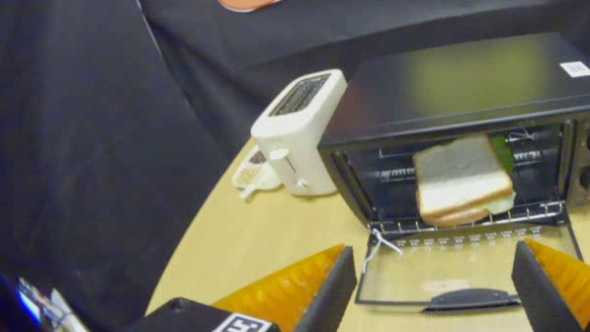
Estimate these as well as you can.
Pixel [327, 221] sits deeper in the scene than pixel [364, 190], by 4 inches.
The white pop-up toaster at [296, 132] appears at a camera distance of 19 inches.
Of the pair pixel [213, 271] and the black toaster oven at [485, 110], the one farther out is pixel [213, 271].
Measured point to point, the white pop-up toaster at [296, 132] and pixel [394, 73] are 7 inches apart.
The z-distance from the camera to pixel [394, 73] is 16 inches.
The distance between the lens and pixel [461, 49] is 15 inches.
